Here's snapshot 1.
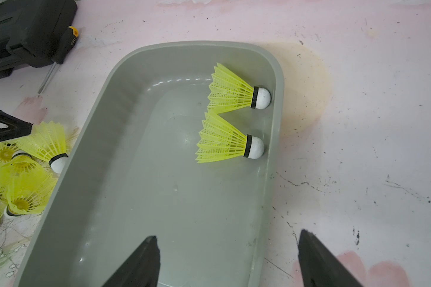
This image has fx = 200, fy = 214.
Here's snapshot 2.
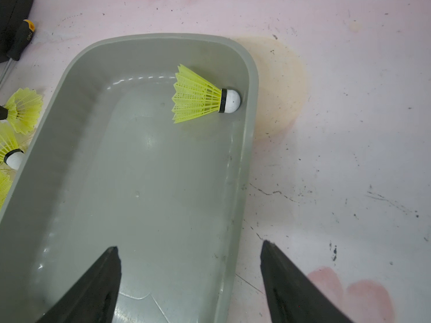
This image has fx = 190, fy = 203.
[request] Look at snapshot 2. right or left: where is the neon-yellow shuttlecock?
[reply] Left
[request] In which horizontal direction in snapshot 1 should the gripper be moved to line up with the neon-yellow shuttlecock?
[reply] Left
